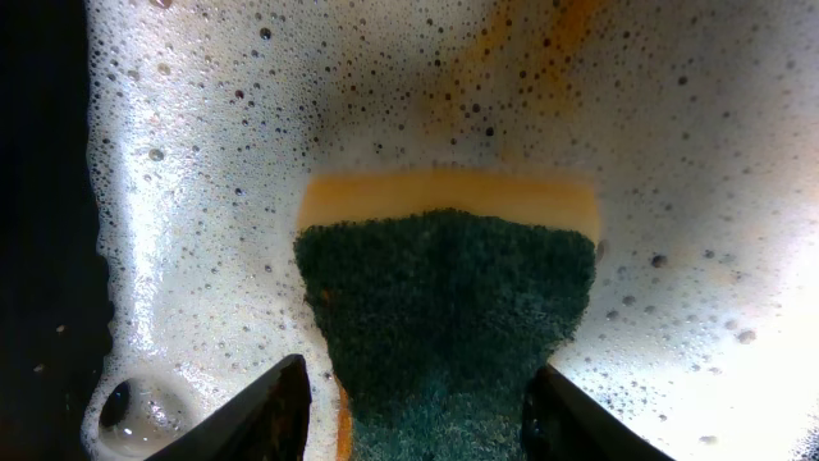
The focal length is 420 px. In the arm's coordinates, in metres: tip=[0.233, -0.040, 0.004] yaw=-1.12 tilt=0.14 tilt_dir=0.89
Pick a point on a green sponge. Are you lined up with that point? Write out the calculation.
Green sponge: at (488, 300)
Where the gripper would land: (408, 378)
Gap right in the picture ≈ 0.016 m
Gap up in the picture ≈ 0.024 m
Picture right, in the arm's axes = (cos(yaw), sin(yaw)) = (cos(-1.12), sin(-1.12)) = (0.436, -0.900)
Picture up, in the arm's axes = (-sin(yaw), cos(yaw)) = (0.900, 0.436)
Move = gap right · picture right + gap up · picture up = 0.016 · (0.436, -0.900) + 0.024 · (0.900, 0.436) = (0.029, -0.004) m
Target = tip + move = (0.233, -0.040) + (0.029, -0.004) = (0.262, -0.044) m
Length of the move = √(0.029² + (-0.004)²) = 0.029 m
Lined up (within 0.02 m)? 0.029 ≥ 0.02, so no
